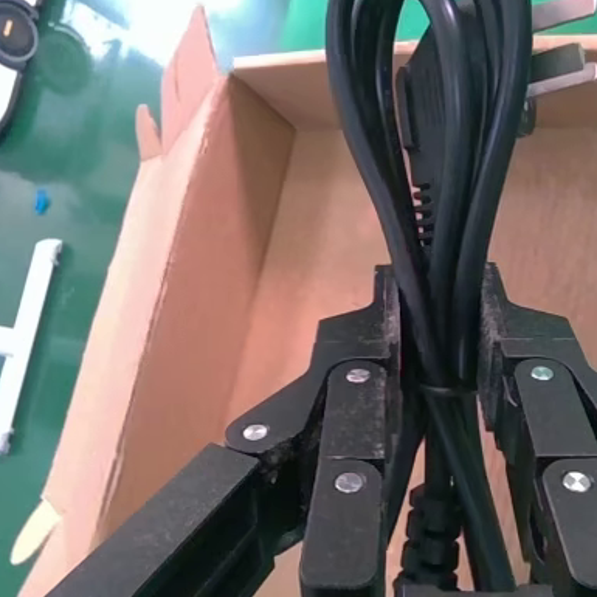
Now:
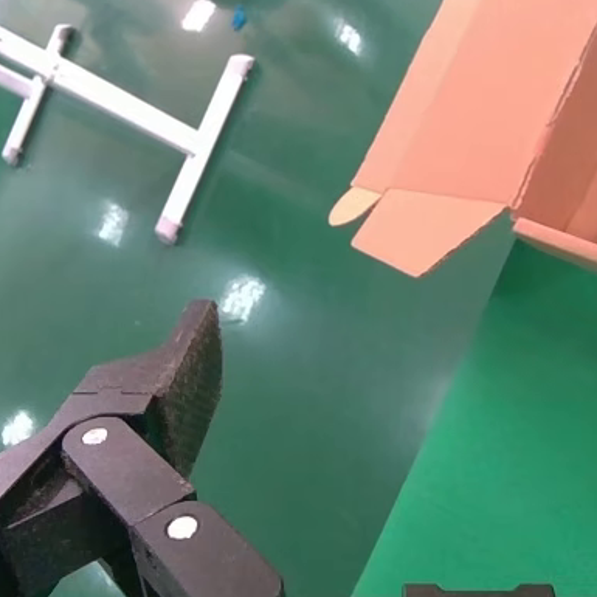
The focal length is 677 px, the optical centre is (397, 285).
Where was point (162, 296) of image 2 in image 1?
[4, 513]
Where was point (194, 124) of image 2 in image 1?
[8, 323]
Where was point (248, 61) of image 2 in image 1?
[56, 245]
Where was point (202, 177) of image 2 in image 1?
[26, 377]
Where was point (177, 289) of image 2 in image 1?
[19, 501]
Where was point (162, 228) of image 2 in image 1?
out of view
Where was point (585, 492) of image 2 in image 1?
out of view
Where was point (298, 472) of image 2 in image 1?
out of view
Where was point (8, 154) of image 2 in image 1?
out of view
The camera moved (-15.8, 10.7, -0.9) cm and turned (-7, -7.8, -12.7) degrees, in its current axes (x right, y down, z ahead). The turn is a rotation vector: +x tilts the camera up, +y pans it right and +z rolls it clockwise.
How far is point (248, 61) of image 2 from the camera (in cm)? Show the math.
In image 1: (56, 245)
Lens distortion: small
Without the rotation = (56, 245) rotated by (7, 7.8, 12.7) degrees = (184, 104)
Parallax in x = 184 − 248 = -64 px
Pixels from centre = 184 − 397 = -213 px
Depth = (focal length × move right − pixels from centre × move ahead) ÷ parallax = (677 × (-15.8) − (-213) × (-0.9)) ÷ (-64) = (-10696.6 − 191.7) ÷ (-64) = -10888.3 ÷ (-64) = 170.1 cm
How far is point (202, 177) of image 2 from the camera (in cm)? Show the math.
In image 1: (26, 377)
Lens distortion: small
Without the rotation = (26, 377) rotated by (7, 7.8, 12.7) degrees = (137, 223)
Parallax in x = 137 − 202 = -65 px
Pixels from centre = 137 − 397 = -260 px
Depth = (focal length × move right − pixels from centre × move ahead) ÷ parallax = (677 × (-15.8) − (-260) × (-0.9)) ÷ (-65) = (-10696.6 − 234) ÷ (-65) = -10930.6 ÷ (-65) = 168.2 cm
